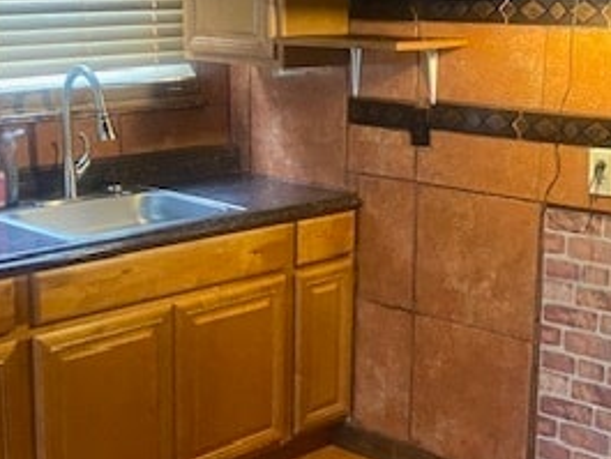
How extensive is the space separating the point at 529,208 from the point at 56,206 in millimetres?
1383

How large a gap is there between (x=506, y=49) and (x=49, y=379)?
151cm

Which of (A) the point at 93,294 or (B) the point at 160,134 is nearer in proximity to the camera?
(A) the point at 93,294

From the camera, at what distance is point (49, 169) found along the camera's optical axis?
3.53 meters

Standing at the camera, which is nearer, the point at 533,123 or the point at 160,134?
the point at 533,123

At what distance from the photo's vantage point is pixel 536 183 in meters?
3.18

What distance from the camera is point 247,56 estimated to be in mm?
3447

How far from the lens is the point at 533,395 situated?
328 cm

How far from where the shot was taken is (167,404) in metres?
3.25

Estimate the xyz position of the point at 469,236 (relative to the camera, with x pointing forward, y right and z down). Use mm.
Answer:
(3369, 482, 20)

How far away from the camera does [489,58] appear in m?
3.24

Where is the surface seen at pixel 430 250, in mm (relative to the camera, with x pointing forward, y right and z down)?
(3480, 378, 63)

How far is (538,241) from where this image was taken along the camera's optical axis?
126 inches

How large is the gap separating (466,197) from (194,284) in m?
0.83

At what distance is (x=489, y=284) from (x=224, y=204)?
83 cm

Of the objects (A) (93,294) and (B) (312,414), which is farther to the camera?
(B) (312,414)

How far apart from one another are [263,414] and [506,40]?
133cm

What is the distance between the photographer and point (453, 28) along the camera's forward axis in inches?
130

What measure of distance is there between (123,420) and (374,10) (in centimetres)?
141

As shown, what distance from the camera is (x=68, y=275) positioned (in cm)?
294

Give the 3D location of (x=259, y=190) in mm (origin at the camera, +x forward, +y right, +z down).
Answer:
(3711, -145, -125)
